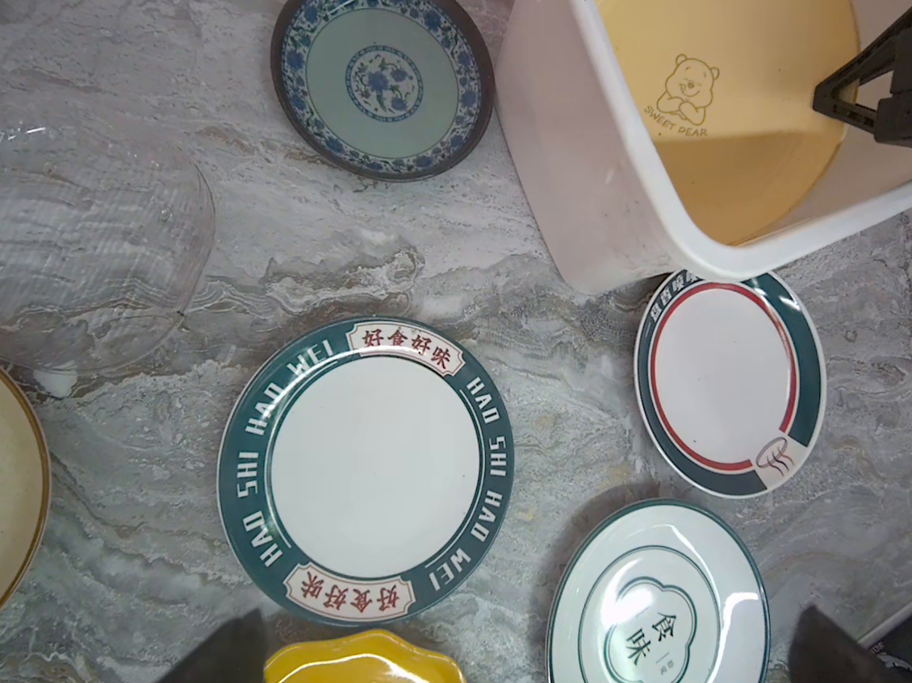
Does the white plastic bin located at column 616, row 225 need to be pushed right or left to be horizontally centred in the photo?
Left.
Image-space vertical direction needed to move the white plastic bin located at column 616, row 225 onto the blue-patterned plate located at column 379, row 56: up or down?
Up.
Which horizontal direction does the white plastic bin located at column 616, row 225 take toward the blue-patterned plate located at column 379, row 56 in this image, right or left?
Left.
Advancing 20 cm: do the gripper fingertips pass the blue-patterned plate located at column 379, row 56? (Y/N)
N.
